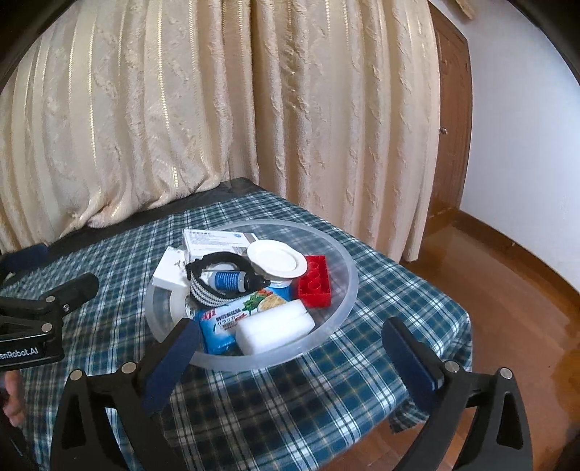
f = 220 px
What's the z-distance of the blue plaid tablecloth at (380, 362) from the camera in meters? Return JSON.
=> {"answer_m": 0.160}
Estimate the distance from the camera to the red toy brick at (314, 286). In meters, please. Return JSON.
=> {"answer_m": 0.223}
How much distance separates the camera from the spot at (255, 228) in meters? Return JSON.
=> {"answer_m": 0.317}
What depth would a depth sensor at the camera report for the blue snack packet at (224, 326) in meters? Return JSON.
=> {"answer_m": 0.179}
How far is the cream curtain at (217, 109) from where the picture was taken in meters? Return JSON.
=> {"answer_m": 0.465}
